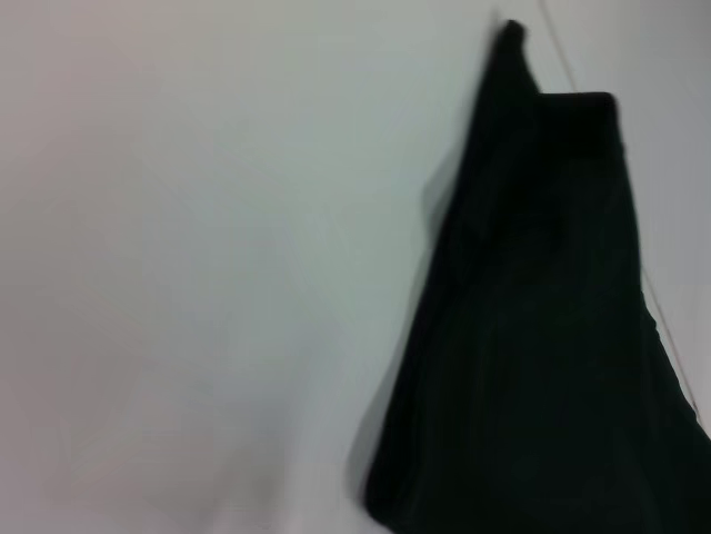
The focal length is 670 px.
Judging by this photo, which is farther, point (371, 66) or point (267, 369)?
point (371, 66)

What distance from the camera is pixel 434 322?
248 mm

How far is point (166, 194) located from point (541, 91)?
26.2 cm

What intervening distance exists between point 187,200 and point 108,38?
41mm

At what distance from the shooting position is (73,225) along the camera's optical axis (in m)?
0.147

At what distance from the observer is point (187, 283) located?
16.9cm

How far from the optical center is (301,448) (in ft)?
0.650

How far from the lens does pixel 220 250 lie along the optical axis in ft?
0.586

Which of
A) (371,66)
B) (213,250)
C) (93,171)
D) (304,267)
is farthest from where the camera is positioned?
(371,66)

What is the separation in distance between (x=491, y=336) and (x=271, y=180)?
11.4 cm

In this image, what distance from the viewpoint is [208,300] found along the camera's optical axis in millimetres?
174

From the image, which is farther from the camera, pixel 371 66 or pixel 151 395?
pixel 371 66

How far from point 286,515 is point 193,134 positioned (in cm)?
10.8

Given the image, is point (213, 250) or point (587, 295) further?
point (587, 295)

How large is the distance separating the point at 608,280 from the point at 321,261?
188 millimetres

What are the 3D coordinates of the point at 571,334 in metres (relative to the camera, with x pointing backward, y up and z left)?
(-0.324, -0.030, -0.106)

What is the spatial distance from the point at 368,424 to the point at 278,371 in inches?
1.85

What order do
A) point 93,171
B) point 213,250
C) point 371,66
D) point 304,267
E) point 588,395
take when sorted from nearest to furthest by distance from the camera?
point 93,171 < point 213,250 < point 304,267 < point 371,66 < point 588,395

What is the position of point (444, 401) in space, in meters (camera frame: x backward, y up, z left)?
(-0.244, -0.047, -0.035)

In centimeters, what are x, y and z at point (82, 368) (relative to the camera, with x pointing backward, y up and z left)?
(-14.6, -2.1, 5.7)

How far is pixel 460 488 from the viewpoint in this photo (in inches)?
9.82

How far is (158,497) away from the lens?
0.159 metres

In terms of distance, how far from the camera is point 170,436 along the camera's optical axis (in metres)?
0.162
